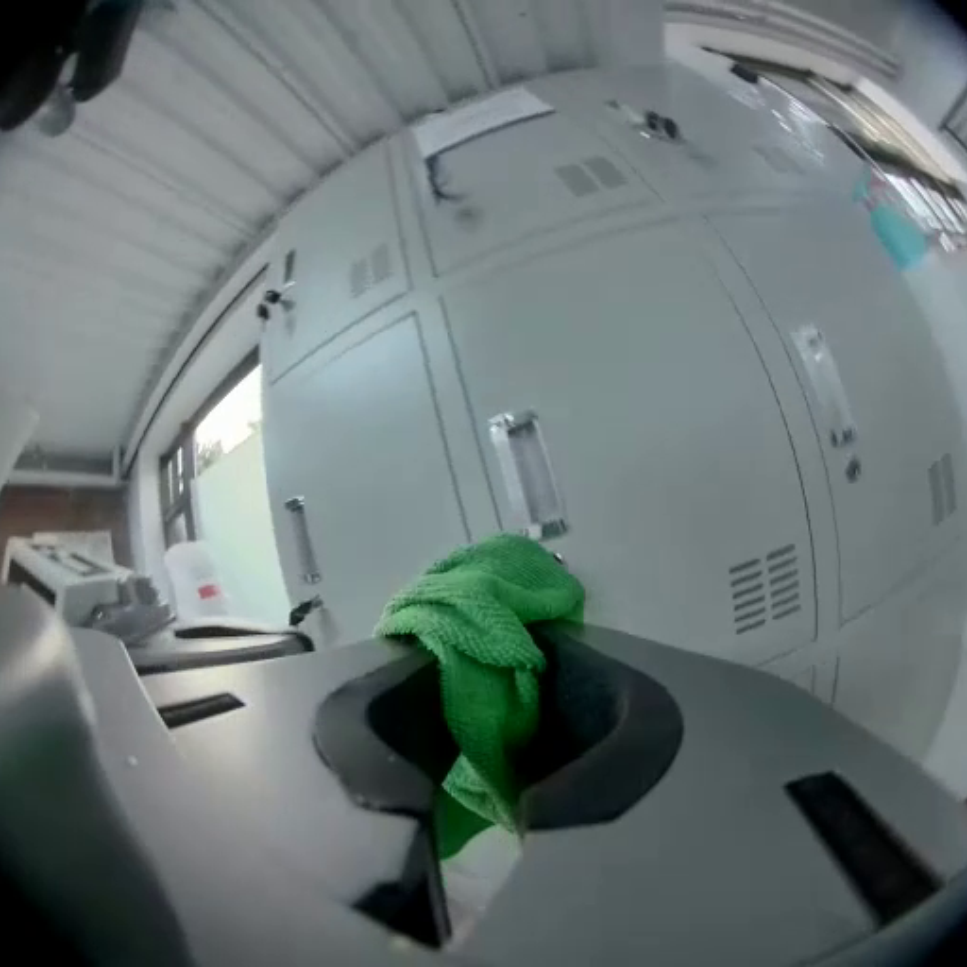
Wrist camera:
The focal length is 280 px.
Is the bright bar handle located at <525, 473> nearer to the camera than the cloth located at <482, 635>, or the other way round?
the cloth
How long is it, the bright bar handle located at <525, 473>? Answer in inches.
4.4 inches
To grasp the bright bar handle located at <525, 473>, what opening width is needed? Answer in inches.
1.6 inches
